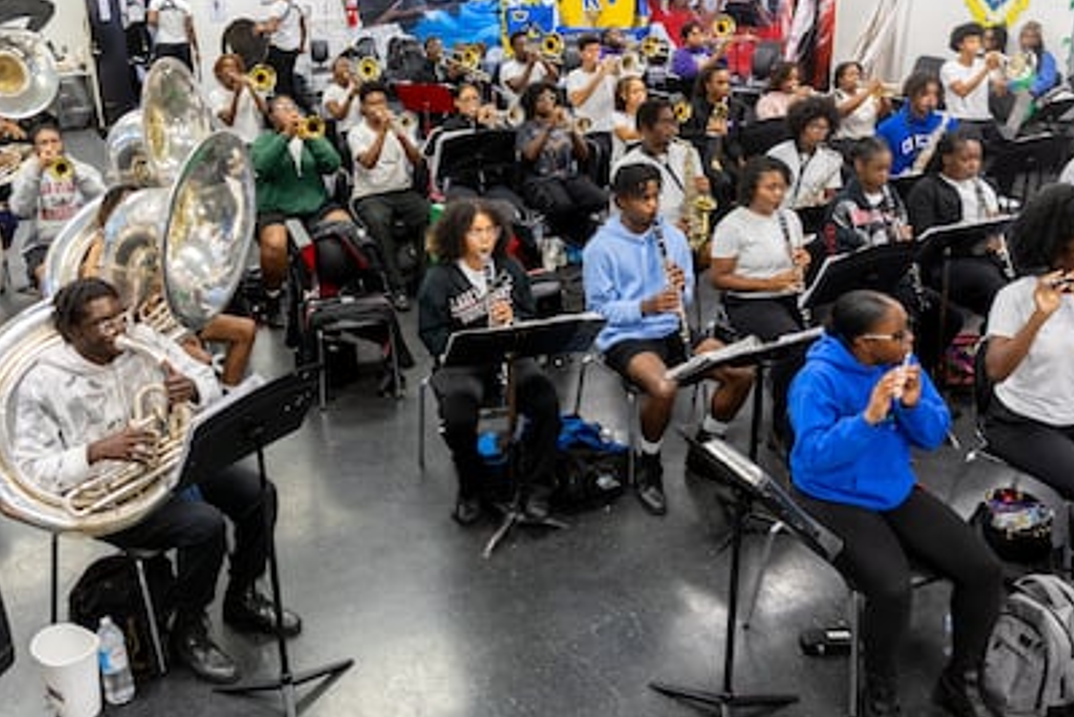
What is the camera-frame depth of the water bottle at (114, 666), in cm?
352.0
